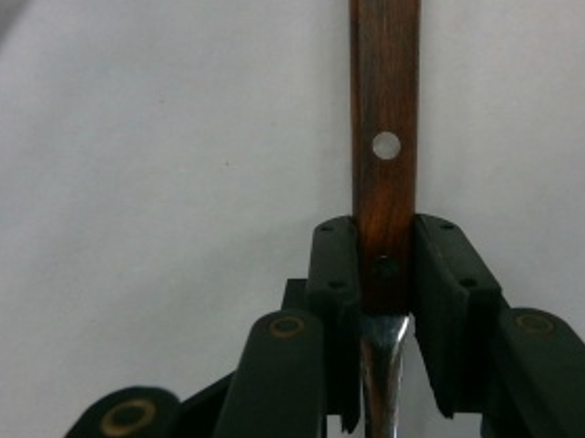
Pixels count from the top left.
1. Estimate, in the real 3D scene, the distance from the spot at pixel (330, 5) to the handle seen at (384, 97).
About 4.2cm apart.
2. Estimate, in the real 3D scene, the distance from the spot at pixel (263, 248) to the spot at pixel (338, 403).
About 4.7cm apart.
3. Estimate, in the real 3D scene, the distance from the spot at pixel (246, 133) to the spot at pixel (529, 11).
About 7.5cm apart.
4. Estimate, in the real 3D scene, the distance from the spot at pixel (242, 156) to the spot at pixel (523, 298).
About 7.8cm apart.
5. So how far away from us is the spot at pixel (242, 156) in this picture?
Close to 11.2cm.
6. Along the viewing direction, how far away is the spot at pixel (529, 11)?
The camera is 10.4cm from the spot at pixel (529, 11).
7. how about the spot at pixel (338, 403), is it farther than 3.8cm from the camera
yes
8. Is it the handle seen at (384, 97) or the spot at pixel (523, 298) that's closer to the camera?
That would be the handle seen at (384, 97).
